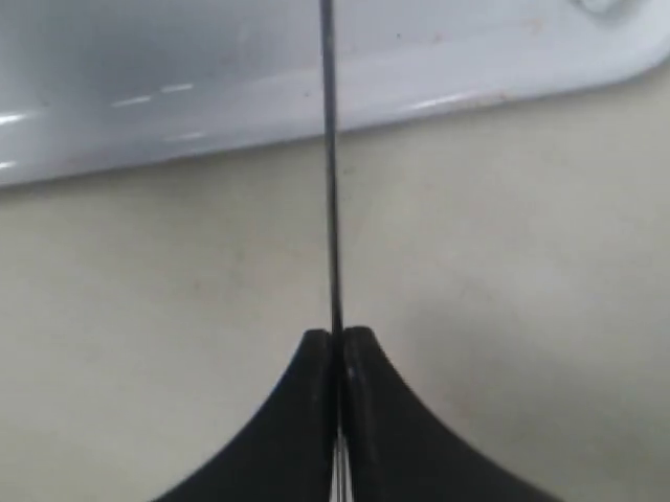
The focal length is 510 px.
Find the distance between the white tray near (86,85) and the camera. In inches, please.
6.2 inches

